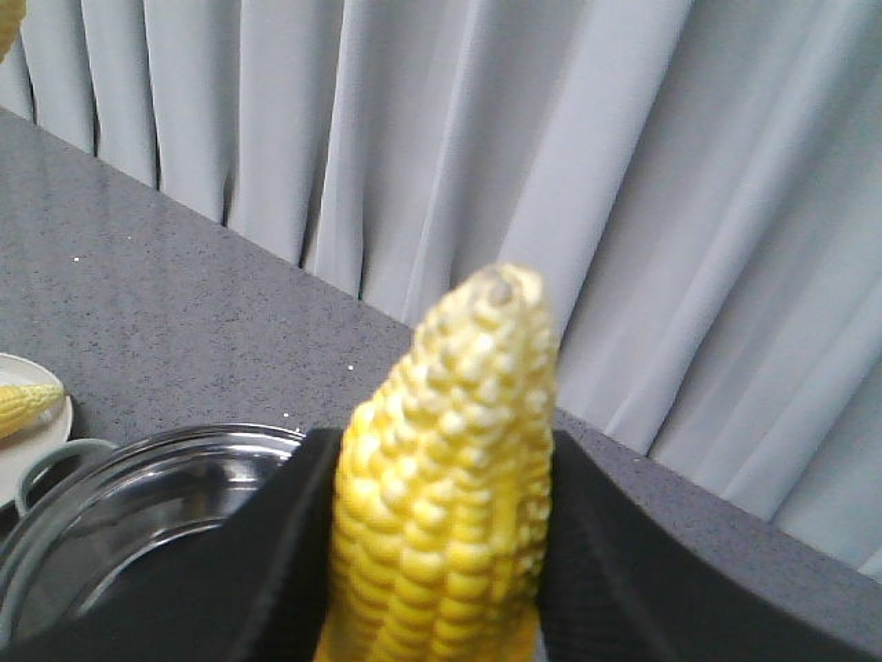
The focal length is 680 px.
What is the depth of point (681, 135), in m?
0.57
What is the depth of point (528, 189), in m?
0.63
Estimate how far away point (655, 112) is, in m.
0.57
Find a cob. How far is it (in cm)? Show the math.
Position in the image: (443, 488)
Edges: (341, 455), (549, 477)
Size in pixels = sqrt((549 - 341)**2 + (477 - 455)**2) = 209 px
Actual size ~ 3.1 cm
Depth = focal length * actual size / size in pixels = 680 * 3.1 / 209 = 10.1 cm
